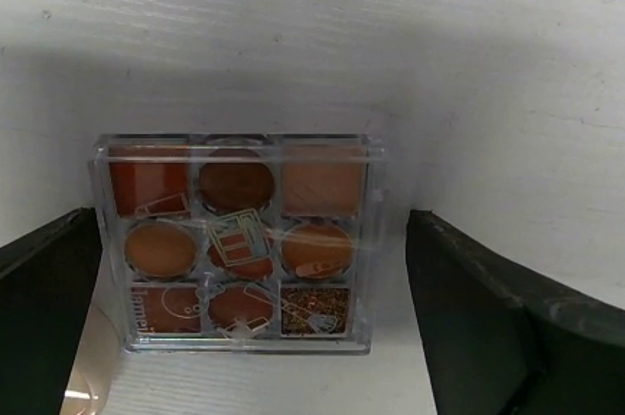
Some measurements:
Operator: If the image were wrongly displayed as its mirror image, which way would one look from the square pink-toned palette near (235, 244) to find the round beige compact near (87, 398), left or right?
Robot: Right
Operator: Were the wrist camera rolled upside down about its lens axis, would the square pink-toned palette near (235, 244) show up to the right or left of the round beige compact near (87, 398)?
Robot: Left
